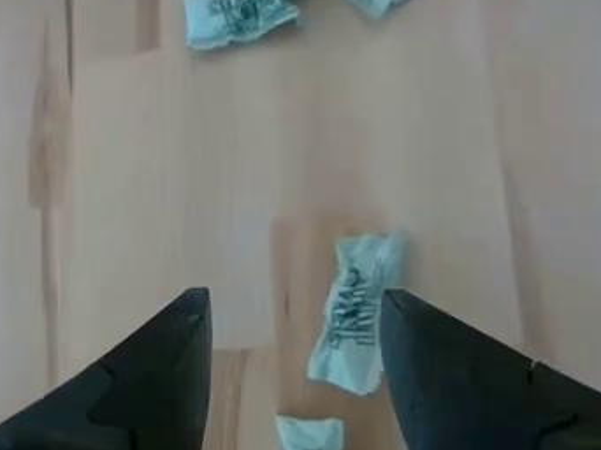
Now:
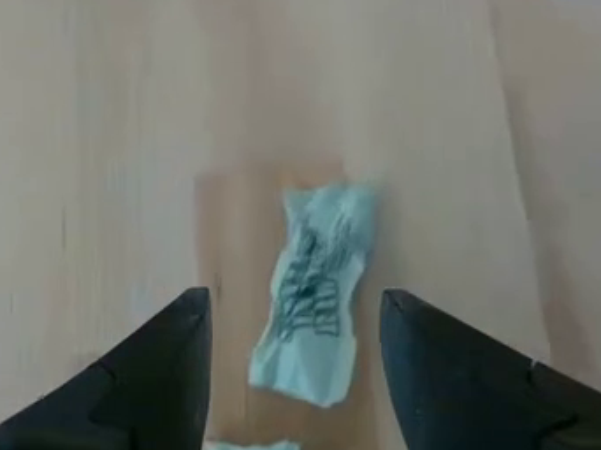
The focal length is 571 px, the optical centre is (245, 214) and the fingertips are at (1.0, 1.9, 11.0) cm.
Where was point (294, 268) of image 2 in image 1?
[342, 295]
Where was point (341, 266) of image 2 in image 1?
[377, 295]
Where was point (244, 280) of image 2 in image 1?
[305, 302]
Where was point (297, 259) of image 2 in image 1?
[345, 289]
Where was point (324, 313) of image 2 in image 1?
[363, 329]
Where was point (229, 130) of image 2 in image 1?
[295, 188]
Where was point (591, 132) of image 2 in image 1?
[566, 204]
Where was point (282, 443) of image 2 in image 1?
[330, 419]
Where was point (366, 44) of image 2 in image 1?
[400, 127]
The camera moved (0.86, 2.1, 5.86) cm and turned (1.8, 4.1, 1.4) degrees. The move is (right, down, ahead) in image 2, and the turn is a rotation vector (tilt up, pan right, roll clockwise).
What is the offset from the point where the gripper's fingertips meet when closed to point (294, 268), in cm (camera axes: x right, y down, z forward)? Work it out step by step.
Match in image 1: (342, 295)
Lens distortion: small
With the camera's turn undone = (342, 295) rotated by (-1.8, -4.1, -1.4) degrees = (303, 311)
Shift in y = 311 - 268 = 43 px
Pixels from centre = 311 - 214 = 97 px
Depth = (focal length * move down - pixels from centre * move ahead) / shift = (571 * 2.1 - 97 * 5.86) / 43 = (1199.1 - 568.42) / 43 = 630.68 / 43 = 14.7 cm
Right of the camera = (x - centre x) * depth / focal length = (294 - 245) * 14.7 / 571 = 1.3 cm
Down from the camera = (y - centre y) * depth / focal length = (268 - 214) * 14.7 / 571 = 1.4 cm
Offset = (right, down, depth) - fingertips = (1.3, 1.4, 14.7) - (1.0, 1.9, 11.0) = (0.3, -0.5, 3.7) cm
Would closing now pinch that exact spot? no
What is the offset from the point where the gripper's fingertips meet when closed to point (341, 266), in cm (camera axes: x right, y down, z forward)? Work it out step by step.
Match in image 1: (377, 295)
Lens distortion: small
With the camera's turn undone = (377, 295) rotated by (-1.8, -4.1, -1.4) degrees = (337, 309)
Shift in y = 309 - 266 = 43 px
Pixels from centre = 309 - 214 = 95 px
Depth = (focal length * move down - pixels from centre * move ahead) / shift = (571 * 2.1 - 95 * 5.86) / 43 = (1199.1 - 556.7) / 43 = 642.4 / 43 = 14.9 cm
Right of the camera = (x - centre x) * depth / focal length = (341 - 245) * 14.9 / 571 = 2.5 cm
Down from the camera = (y - centre y) * depth / focal length = (266 - 214) * 14.9 / 571 = 1.4 cm
Offset = (right, down, depth) - fingertips = (2.5, 1.4, 14.9) - (1.0, 1.9, 11.0) = (1.5, -0.5, 3.9) cm
Would closing now pinch that exact spot? no
